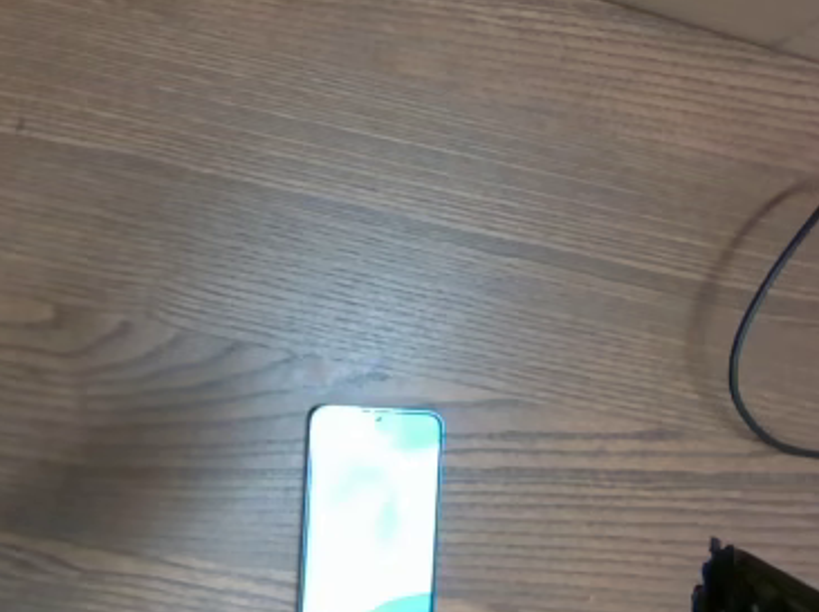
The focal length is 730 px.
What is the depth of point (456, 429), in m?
0.420
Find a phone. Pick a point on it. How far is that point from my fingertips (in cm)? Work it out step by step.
Where the fingertips would meet: pixel (297, 591), depth ≈ 9.5 cm
Phone: pixel (375, 444), depth ≈ 40.3 cm
Forward = object depth − fingertip depth = 40.3 − 9.5 = 30.8 cm
Right of the fingertips ≈ 4.0 cm
Down from the fingertips ≈ 2.8 cm
Distance = √(forward² + right² + down²) = √(30.8² + 4.0² + 2.8²) = 31.2 cm
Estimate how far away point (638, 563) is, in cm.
43.3
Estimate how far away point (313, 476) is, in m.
0.399
